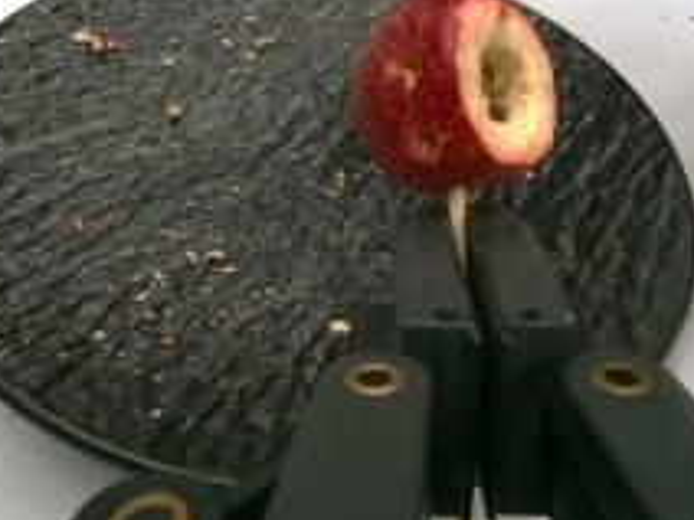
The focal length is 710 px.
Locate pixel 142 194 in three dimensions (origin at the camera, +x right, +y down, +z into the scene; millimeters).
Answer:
(-54, -18, 190)

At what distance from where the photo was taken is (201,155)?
204 mm

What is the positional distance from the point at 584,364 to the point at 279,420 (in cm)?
8.6

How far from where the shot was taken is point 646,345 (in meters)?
0.162

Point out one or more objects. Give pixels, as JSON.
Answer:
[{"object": "thin wooden skewer", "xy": [456, 220]}]

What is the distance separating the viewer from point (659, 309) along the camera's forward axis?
170 mm

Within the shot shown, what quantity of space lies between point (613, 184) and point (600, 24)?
0.127 metres

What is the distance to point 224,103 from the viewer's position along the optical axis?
0.220m

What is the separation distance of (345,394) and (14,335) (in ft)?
0.340

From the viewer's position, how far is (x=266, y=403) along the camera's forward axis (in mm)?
150

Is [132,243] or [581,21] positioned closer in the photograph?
[132,243]

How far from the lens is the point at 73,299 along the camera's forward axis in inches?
6.37

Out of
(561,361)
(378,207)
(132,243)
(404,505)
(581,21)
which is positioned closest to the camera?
(404,505)

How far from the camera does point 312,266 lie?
0.601 feet

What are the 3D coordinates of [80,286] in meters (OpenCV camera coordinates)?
(-0.060, 0.006, 0.165)

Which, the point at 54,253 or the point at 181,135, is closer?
the point at 54,253

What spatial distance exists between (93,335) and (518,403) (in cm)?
10.7

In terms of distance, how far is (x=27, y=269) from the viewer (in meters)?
0.164
